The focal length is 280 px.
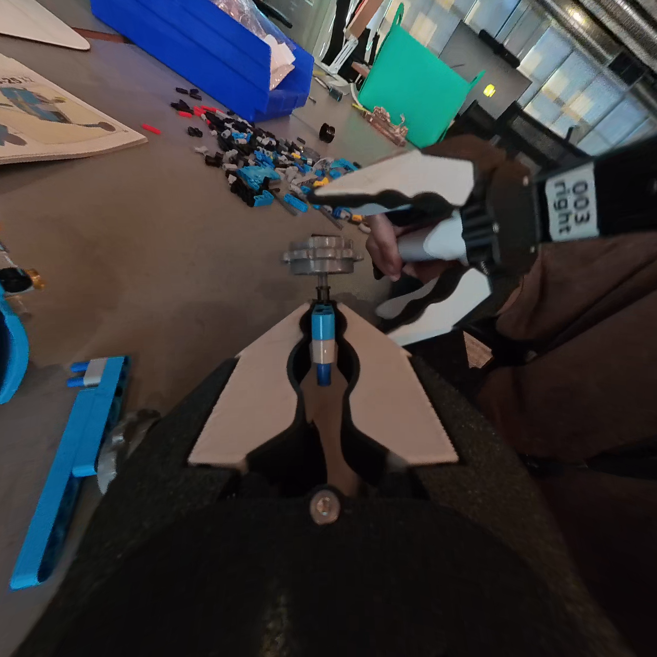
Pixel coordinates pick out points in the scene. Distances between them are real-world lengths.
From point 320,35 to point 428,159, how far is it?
6.930 metres

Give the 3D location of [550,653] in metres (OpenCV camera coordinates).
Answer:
(0.030, 0.043, 0.037)

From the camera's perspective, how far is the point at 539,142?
1.132 meters

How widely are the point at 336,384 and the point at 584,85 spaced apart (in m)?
7.704

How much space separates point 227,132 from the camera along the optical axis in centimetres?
37.5

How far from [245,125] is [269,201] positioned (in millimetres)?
195

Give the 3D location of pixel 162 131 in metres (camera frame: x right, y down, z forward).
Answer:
(-0.188, -0.222, 0.311)

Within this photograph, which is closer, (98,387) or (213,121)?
(98,387)

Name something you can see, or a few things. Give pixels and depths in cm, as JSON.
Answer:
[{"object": "blue bin", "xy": [213, 46], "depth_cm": 39.2}, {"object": "grey table", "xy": [160, 248], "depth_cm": 21.2}, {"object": "open booklet", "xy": [53, 117], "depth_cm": 23.7}, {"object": "green bag", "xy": [416, 89], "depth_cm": 110.2}, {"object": "long blue beam assembly", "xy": [71, 462], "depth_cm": 11.2}, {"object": "grey toothed wheel", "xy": [322, 256], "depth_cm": 11.7}]

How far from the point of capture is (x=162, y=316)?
0.180 meters

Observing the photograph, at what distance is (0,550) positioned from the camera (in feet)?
0.321

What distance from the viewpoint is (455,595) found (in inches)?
1.63

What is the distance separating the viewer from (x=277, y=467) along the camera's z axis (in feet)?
0.229

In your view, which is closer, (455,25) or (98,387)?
(98,387)

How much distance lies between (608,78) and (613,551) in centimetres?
757.0

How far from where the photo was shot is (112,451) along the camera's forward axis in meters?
0.101

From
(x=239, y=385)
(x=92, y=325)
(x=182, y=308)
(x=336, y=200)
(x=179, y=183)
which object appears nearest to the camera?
(x=239, y=385)

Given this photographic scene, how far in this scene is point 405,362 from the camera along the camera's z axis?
0.092 meters
